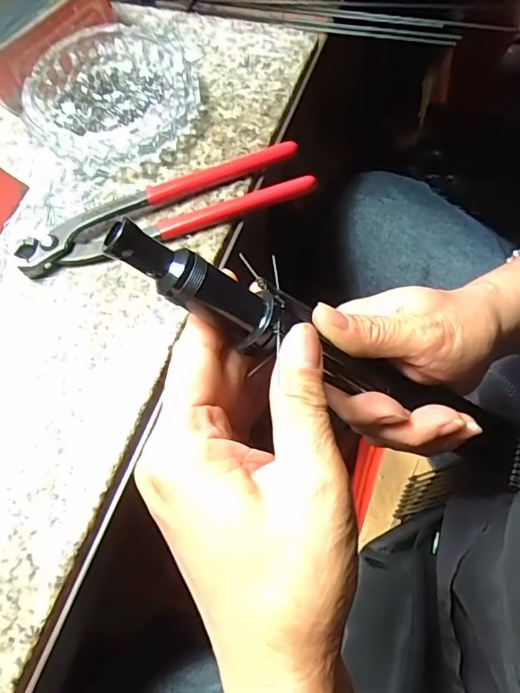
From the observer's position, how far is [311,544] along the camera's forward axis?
0.140 meters

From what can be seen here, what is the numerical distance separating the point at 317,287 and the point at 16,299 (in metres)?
0.286

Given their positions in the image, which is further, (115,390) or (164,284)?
(115,390)

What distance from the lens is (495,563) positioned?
11.37 inches

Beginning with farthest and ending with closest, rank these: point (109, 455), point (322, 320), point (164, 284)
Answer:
point (109, 455) > point (322, 320) > point (164, 284)

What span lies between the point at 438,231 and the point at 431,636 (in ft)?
1.107

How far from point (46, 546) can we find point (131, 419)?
7.7 centimetres

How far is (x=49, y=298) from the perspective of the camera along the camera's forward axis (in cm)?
31.4

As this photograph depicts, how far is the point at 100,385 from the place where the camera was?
0.288 meters

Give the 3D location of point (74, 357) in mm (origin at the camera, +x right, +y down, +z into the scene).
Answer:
(-113, 7, 296)

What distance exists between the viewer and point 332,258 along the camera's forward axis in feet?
1.656

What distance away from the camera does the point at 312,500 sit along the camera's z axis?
5.62 inches

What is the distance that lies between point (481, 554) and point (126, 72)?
1.393ft

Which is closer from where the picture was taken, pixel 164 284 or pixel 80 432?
pixel 164 284

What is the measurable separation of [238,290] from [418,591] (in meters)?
0.319

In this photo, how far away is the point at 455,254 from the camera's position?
17.46 inches

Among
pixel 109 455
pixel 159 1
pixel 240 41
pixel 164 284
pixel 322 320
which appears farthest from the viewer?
pixel 159 1

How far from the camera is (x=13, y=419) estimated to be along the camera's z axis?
283 millimetres

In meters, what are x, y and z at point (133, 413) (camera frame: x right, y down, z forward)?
(-0.073, 0.038, 0.279)

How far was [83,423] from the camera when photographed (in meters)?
0.279

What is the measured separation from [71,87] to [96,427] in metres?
0.266

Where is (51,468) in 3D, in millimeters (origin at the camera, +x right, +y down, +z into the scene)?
(-116, 68, 269)
